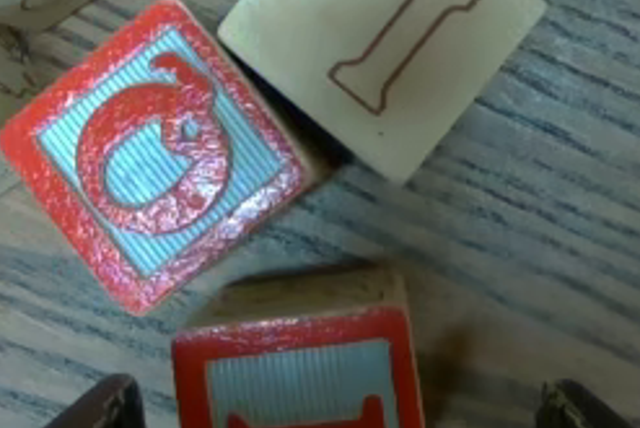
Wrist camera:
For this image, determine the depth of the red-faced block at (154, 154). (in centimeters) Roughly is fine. 10 cm
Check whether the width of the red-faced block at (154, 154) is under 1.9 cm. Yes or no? no
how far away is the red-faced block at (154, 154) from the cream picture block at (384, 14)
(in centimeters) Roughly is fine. 3 cm
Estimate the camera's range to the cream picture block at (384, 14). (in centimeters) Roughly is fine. 10 cm
